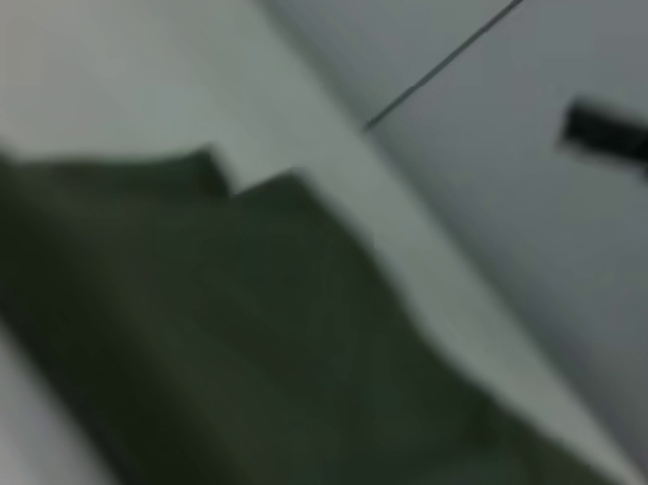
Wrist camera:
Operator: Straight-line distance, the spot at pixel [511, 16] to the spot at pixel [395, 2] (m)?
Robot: About 0.092 meters
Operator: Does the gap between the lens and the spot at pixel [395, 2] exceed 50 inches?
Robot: No
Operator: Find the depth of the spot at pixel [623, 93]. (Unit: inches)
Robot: About 31.6 inches
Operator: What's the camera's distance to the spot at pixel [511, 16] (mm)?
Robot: About 818 millimeters
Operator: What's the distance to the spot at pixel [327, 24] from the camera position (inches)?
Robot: About 33.8 inches
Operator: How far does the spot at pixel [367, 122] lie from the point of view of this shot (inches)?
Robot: About 33.8 inches
